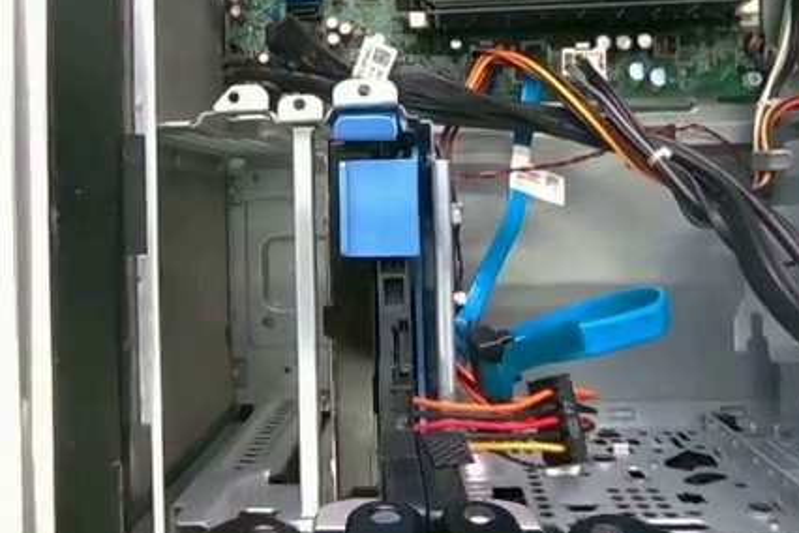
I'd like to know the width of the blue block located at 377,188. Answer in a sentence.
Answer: The width across the blue block located at 377,188 works out to 2.1 centimetres.
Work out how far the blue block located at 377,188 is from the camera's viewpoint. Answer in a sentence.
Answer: The depth at the blue block located at 377,188 is 20.1 centimetres.
